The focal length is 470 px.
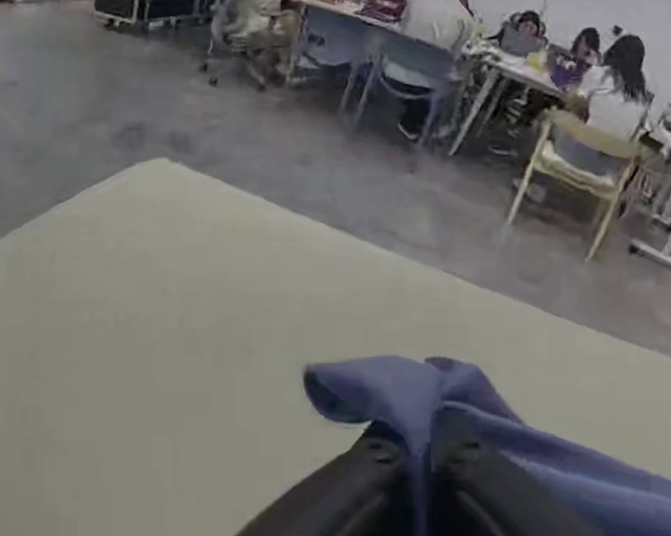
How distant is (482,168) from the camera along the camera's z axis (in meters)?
3.18

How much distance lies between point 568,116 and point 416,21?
104.2 centimetres

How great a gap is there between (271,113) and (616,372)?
2.83 meters

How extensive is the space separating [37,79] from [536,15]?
4.20m

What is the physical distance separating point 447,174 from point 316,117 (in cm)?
105.0

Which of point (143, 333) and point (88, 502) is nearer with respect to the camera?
point (88, 502)

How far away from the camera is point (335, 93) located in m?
3.92

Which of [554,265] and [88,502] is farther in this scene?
[554,265]

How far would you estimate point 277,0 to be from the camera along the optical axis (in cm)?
321.1

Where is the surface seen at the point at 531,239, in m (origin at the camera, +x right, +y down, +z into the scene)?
(1.075, -0.147, 2.438)

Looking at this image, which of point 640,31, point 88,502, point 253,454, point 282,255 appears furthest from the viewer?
point 640,31

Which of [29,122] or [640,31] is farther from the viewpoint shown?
[640,31]

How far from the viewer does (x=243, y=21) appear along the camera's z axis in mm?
3126

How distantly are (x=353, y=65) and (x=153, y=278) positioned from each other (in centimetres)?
245.1

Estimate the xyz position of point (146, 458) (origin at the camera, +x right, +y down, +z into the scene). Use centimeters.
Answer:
(-26.8, 26.5, 59.9)

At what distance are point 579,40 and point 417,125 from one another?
5.578ft

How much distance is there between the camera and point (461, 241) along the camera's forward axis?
88.71 inches

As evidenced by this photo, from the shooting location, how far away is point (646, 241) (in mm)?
2828

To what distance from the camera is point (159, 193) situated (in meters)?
1.14

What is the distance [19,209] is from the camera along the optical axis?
172.2cm

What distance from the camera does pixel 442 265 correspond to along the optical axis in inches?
80.62

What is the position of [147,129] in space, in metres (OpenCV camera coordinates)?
(-1.117, -0.774, 2.560)

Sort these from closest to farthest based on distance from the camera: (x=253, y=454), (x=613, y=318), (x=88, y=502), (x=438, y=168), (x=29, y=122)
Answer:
(x=88, y=502) → (x=253, y=454) → (x=613, y=318) → (x=29, y=122) → (x=438, y=168)
